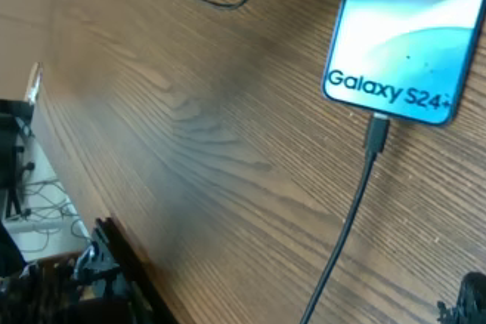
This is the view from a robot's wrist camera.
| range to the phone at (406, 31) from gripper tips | 23.5 cm |
